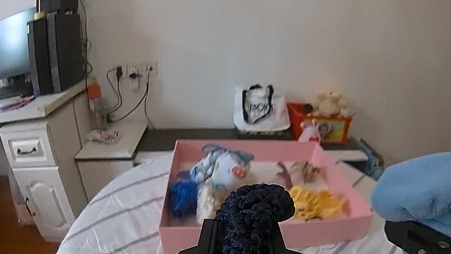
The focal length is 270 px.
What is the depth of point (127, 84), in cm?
148.2
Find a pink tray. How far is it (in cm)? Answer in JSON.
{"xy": [278, 150], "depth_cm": 61.9}
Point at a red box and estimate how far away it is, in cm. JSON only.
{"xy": [335, 129], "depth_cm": 149.2}
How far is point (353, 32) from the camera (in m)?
1.414
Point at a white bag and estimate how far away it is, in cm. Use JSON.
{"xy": [259, 110], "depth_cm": 147.1}
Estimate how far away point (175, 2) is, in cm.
127.2
